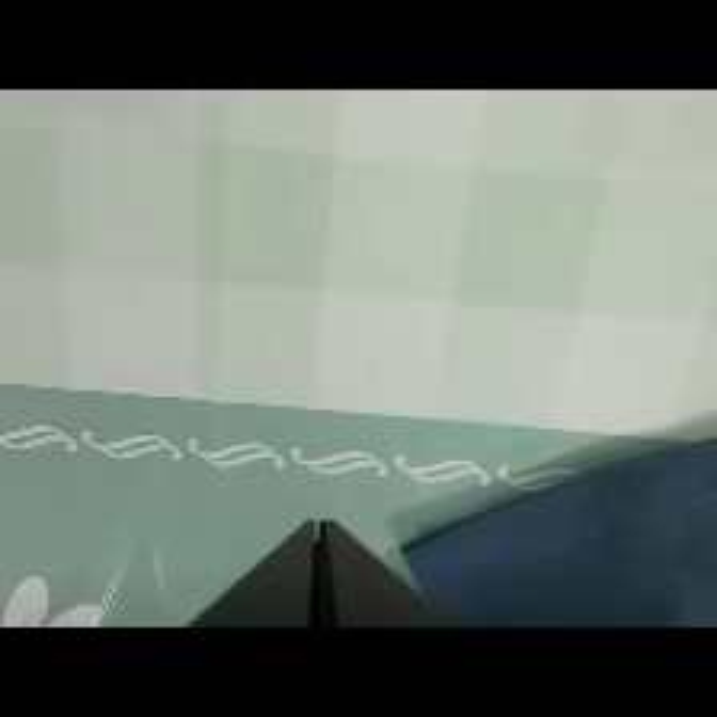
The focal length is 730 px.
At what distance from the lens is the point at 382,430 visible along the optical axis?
27.2cm

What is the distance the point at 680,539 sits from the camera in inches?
11.19

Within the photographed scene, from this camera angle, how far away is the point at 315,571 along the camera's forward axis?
17.0 cm

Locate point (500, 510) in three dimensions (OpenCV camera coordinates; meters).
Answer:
(0.073, 0.043, 0.282)

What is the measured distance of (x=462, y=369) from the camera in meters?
0.263

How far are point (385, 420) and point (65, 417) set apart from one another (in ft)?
0.390

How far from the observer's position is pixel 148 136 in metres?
0.231

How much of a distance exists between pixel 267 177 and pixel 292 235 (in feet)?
0.066

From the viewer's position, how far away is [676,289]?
252 millimetres

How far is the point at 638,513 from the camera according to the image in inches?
11.04

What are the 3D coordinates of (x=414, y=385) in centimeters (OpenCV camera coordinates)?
(3.7, -0.5, 26.4)

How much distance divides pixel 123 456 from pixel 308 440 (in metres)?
0.071

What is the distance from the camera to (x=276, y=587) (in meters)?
0.148

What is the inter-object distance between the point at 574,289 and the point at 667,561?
0.118 meters

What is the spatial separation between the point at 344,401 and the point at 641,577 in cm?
14.0

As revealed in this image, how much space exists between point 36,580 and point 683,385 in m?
0.263

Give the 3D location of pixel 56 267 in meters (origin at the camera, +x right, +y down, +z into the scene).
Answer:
(-0.086, -0.044, 0.248)

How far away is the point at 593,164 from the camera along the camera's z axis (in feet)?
0.770
